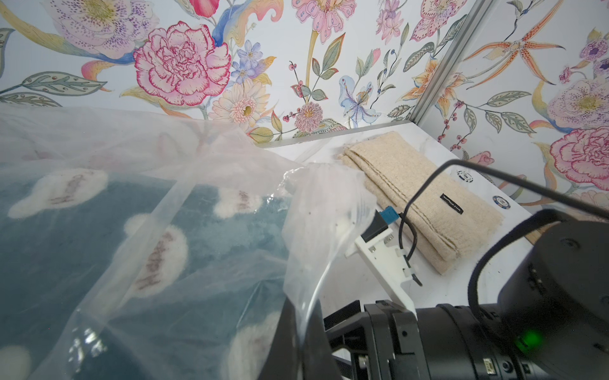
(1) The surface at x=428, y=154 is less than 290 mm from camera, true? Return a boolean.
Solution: False
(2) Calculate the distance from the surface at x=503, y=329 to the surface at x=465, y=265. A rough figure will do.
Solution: 328 mm.
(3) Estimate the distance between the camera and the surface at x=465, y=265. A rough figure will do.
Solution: 394 mm.
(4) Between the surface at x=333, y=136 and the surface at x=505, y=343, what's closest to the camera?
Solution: The surface at x=505, y=343.
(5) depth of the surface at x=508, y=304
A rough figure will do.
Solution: 122 mm.
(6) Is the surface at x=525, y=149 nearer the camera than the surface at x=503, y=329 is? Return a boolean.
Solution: False
